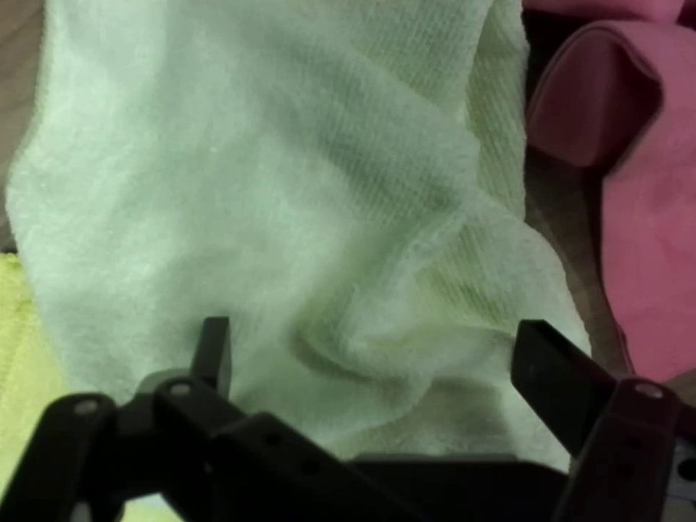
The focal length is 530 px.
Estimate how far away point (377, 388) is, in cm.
16.3
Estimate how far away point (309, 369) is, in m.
0.168
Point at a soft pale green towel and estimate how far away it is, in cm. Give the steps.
Position in the image: (243, 180)
Edge pixels: (14, 234), (540, 234)
Span in pixels = 540 - 14 = 526 px
Real span: about 17.7 cm
Distance from the camera = focal length * real span / span in pixels = 530 * 17.7 / 526 = 17.8 cm
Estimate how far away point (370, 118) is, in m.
0.160
